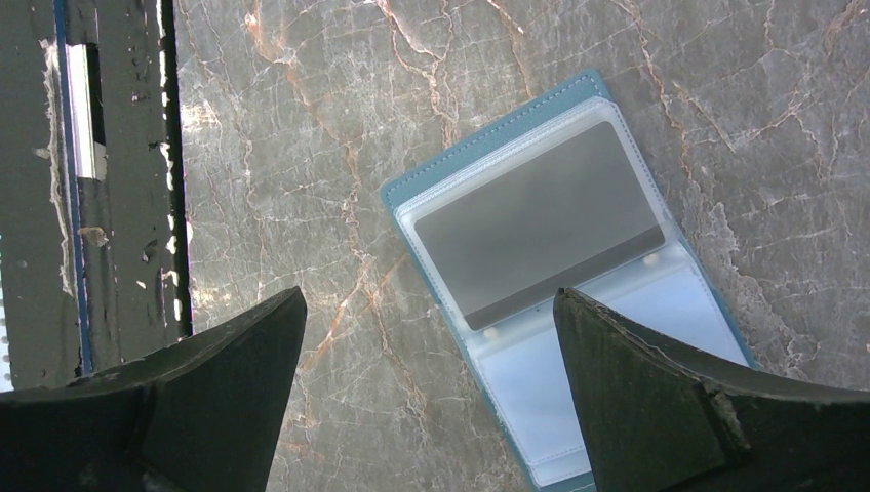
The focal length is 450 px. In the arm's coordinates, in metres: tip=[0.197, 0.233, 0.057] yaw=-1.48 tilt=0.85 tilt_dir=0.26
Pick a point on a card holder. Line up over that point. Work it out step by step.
Card holder: pixel (529, 214)
Spot straight below the gripper: (445, 282)
Gap right in the image ≈ 0.034 m
Gap up in the image ≈ 0.029 m
Image right, in the arm's axes = (cos(yaw), sin(yaw)) = (cos(-1.48), sin(-1.48)) = (0.091, -0.996)
Image up, in the arm's axes = (-sin(yaw), cos(yaw)) = (0.996, 0.091)
Move = gap right * image right + gap up * image up = 0.034 * (0.091, -0.996) + 0.029 * (0.996, 0.091) = (0.032, -0.031) m
Goal = tip + move = (0.197, 0.233) + (0.032, -0.031) = (0.229, 0.202) m
Distance to move = sqrt(0.032^2 + (-0.031)^2) = 0.045 m
Lined up before the move (within 0.02 m)? 0.045 >= 0.02, so no
